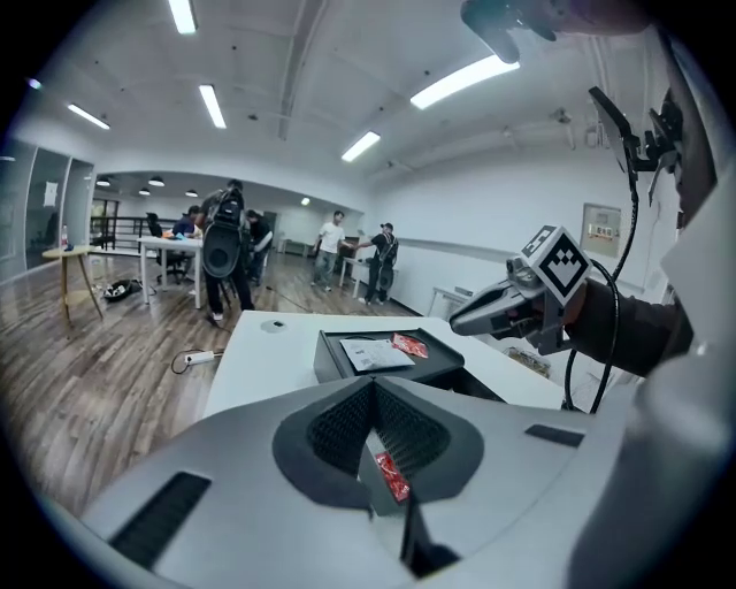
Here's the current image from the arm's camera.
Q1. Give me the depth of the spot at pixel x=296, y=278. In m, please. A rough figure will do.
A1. 3.90 metres

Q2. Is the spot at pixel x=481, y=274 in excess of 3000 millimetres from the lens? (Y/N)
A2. N

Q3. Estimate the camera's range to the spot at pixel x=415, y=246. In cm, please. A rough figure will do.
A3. 330 centimetres

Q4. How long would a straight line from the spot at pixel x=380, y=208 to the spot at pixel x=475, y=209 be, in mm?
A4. 2626 millimetres

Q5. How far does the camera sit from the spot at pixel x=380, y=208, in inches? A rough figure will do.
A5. 170 inches

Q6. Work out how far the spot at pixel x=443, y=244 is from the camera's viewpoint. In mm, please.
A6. 2782 millimetres

